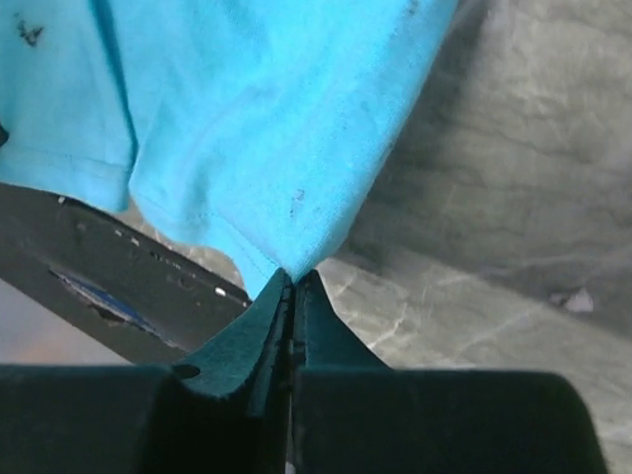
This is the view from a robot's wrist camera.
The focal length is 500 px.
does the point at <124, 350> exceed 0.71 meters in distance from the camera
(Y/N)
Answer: N
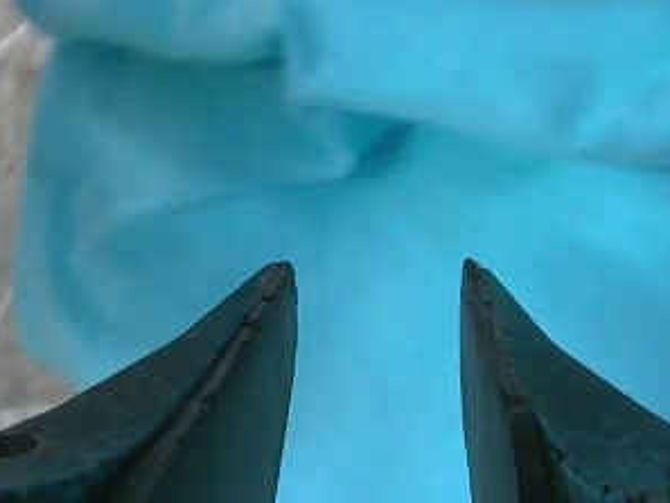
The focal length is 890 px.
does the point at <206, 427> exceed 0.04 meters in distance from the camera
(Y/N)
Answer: Y
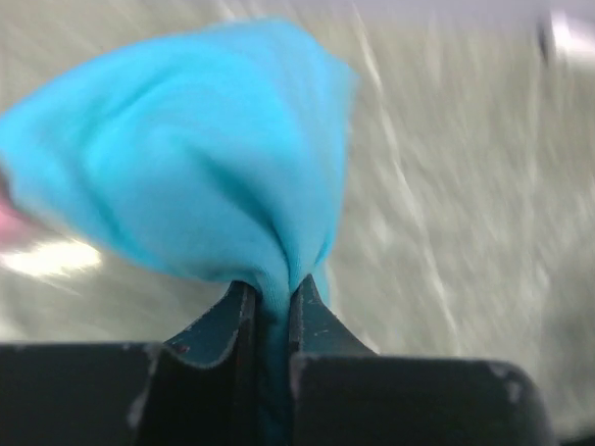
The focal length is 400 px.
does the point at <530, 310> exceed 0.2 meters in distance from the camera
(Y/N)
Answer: Y
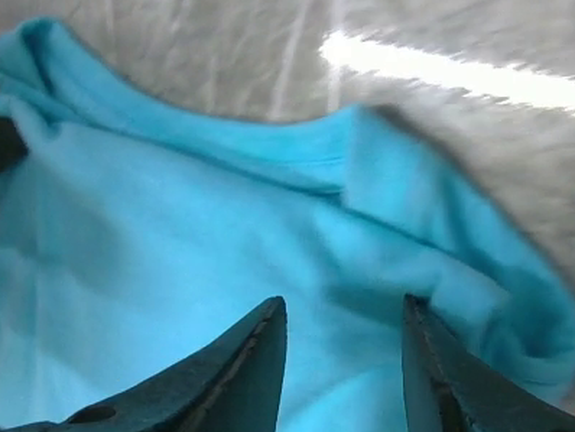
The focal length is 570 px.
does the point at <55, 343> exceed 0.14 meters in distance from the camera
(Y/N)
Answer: Y
